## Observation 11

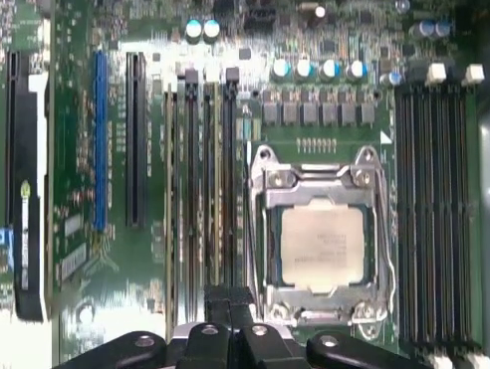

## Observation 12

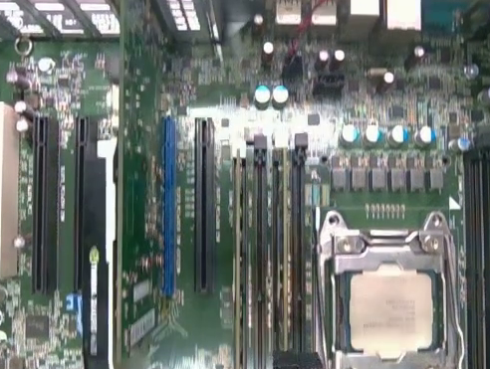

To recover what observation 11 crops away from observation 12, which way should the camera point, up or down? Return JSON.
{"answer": "up"}

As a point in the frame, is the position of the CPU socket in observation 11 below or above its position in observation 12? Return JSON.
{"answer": "above"}

